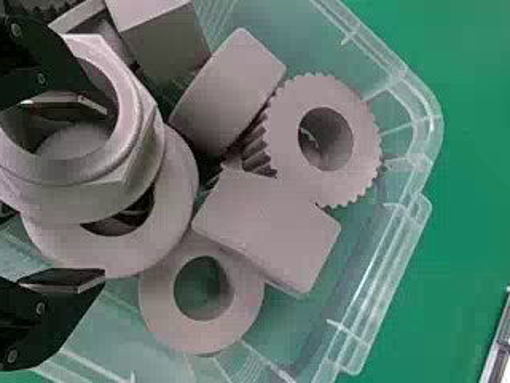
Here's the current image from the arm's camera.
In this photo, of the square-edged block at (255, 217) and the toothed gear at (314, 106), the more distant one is the toothed gear.
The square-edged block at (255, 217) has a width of 48 millimetres.
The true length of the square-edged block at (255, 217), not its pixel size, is 86 millimetres.
